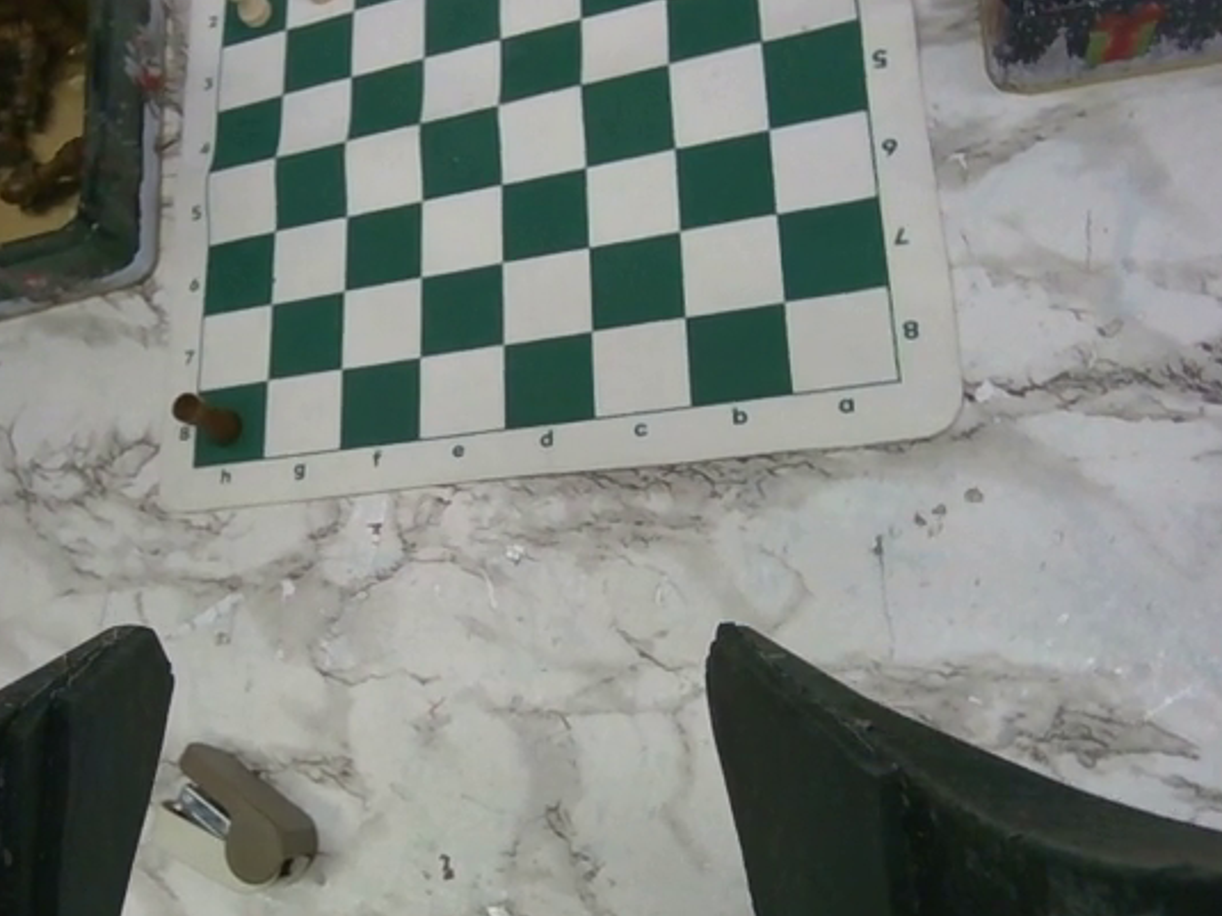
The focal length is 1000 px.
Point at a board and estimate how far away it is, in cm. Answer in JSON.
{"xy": [558, 243], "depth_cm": 41.2}
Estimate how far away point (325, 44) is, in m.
0.477
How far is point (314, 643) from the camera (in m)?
0.413
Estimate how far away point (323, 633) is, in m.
0.412
